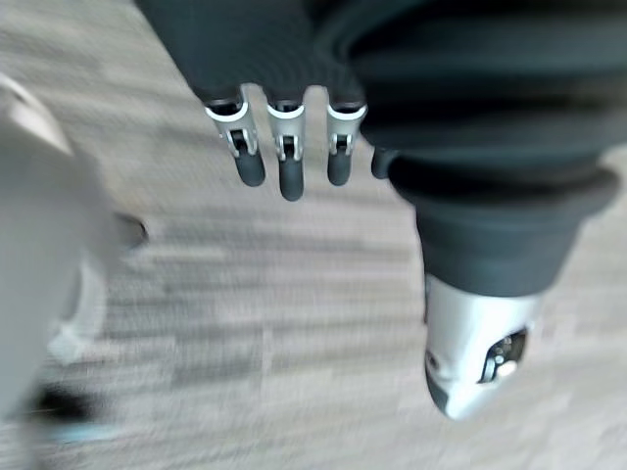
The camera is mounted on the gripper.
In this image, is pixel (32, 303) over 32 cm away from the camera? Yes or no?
no
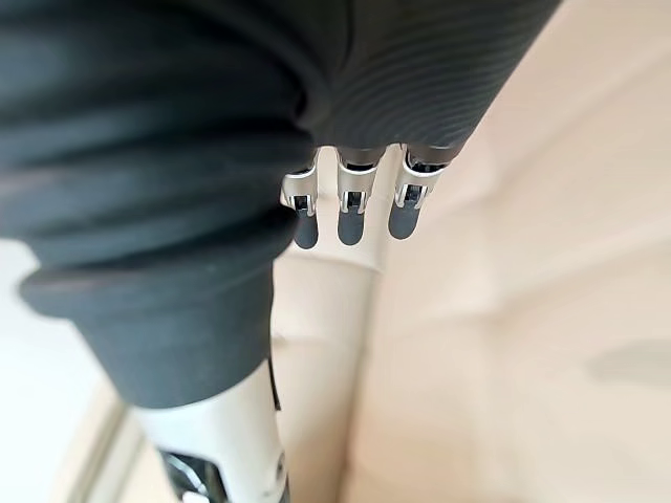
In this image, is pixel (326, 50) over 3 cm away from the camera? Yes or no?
yes
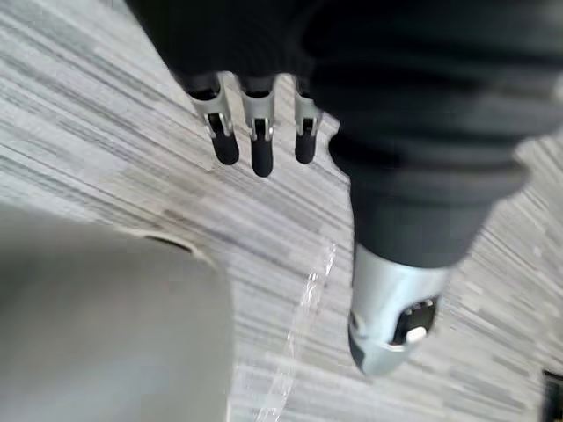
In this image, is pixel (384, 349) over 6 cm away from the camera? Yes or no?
yes
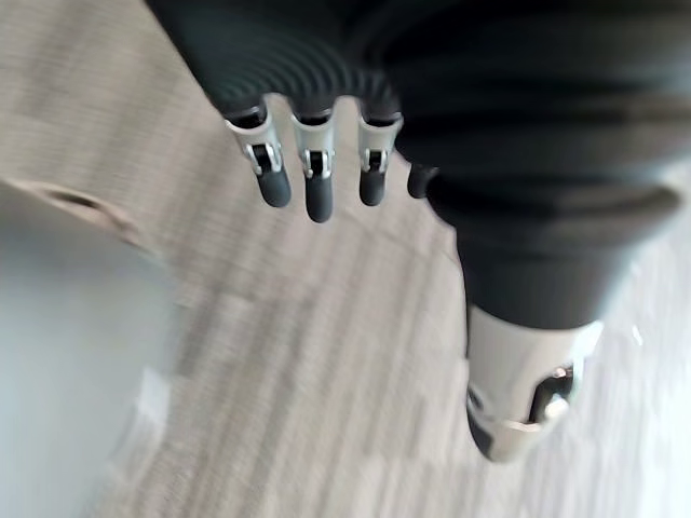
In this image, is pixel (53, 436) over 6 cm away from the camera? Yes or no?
yes
